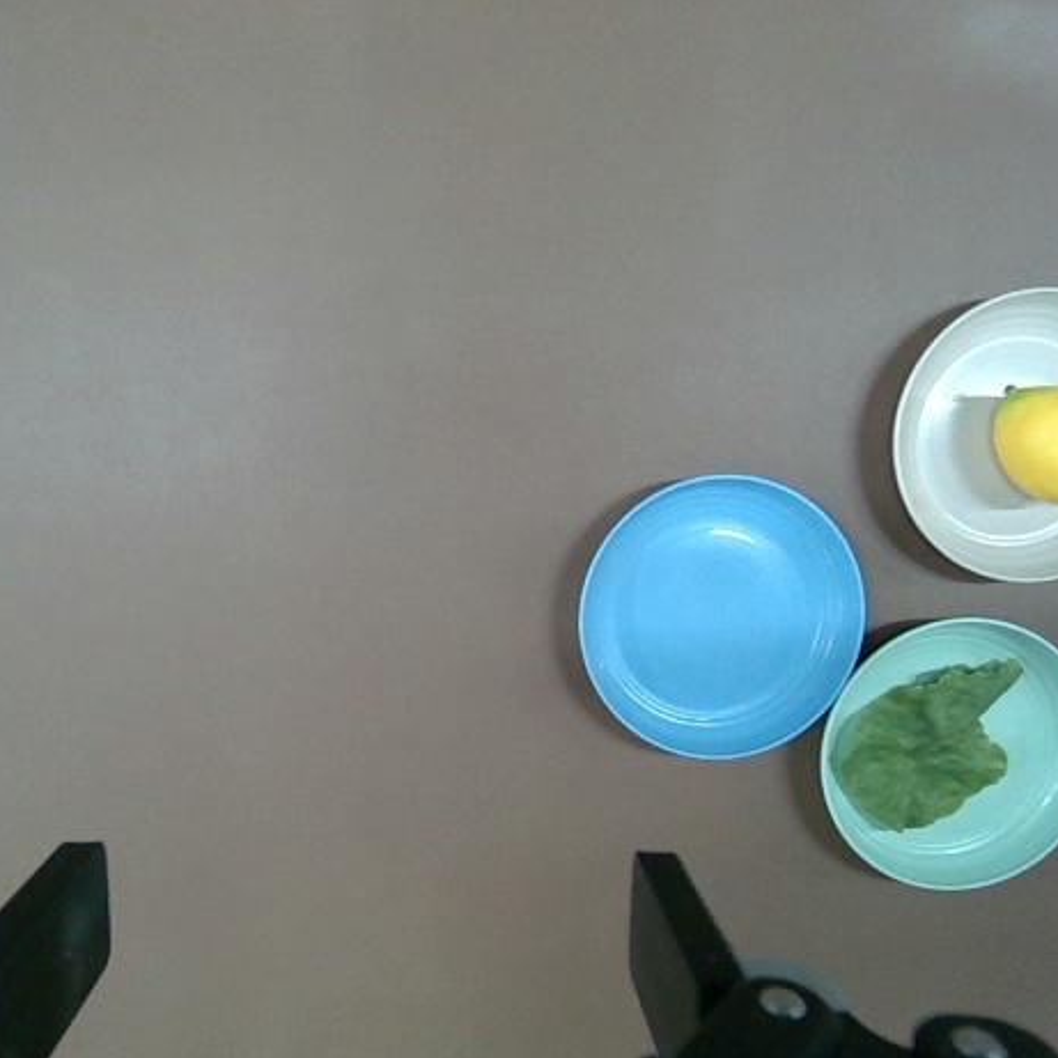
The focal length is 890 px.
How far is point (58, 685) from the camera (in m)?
0.636
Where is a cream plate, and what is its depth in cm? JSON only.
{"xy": [965, 489], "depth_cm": 62.0}
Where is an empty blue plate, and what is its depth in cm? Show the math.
Pixel: (719, 613)
Endpoints: (579, 617), (866, 617)
Span in the image = 866 - 579 = 287 px
Actual span ≈ 19.6 cm
Distance from the camera = focal length × actual span / span in the image = 890 × 19.6 / 287 = 60.8 cm
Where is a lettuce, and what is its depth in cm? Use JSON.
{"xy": [926, 742], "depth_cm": 63.2}
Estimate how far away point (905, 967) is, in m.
0.661
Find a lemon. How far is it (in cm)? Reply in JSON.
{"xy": [1056, 446], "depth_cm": 55.7}
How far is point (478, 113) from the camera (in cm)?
59.7
